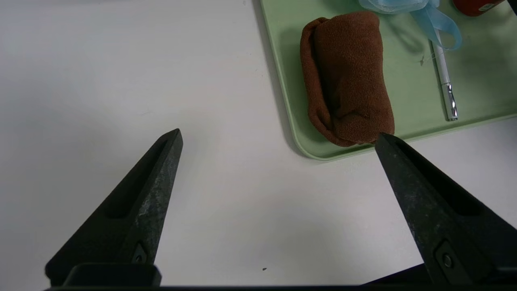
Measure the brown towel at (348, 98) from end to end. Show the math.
True span ≈ 12.3 cm
Edges: (336, 16), (355, 144)
Apparent span = √((355 - 336)² + (144 - 16)²) = 129 px
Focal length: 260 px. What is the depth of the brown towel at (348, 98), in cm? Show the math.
Depth = focal length · true span / apparent span = 260 · 12.3 / 129 = 24.8 cm
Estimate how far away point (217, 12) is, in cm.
29.4
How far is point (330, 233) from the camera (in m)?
0.29
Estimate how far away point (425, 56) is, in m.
0.33
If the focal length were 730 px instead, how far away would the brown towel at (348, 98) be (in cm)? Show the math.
Depth = focal length · true span / apparent span = 730 · 12.3 / 129 = 69.6 cm
